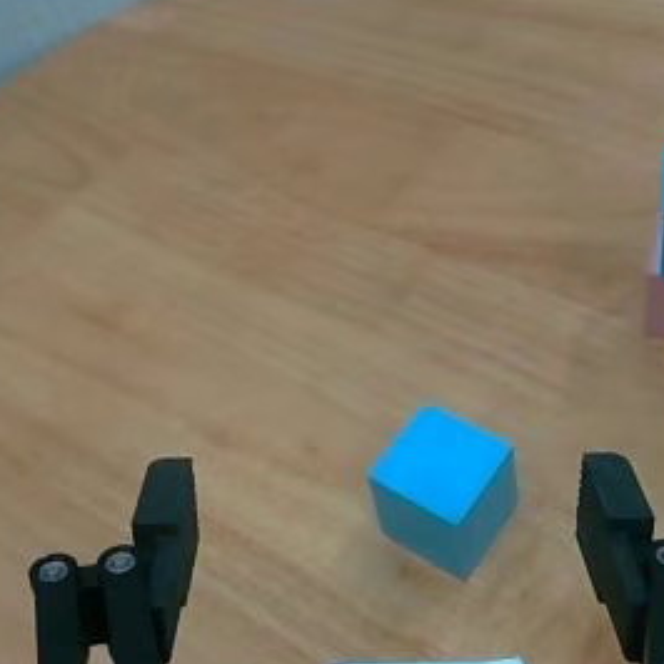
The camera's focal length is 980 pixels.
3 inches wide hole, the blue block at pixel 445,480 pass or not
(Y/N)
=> Y
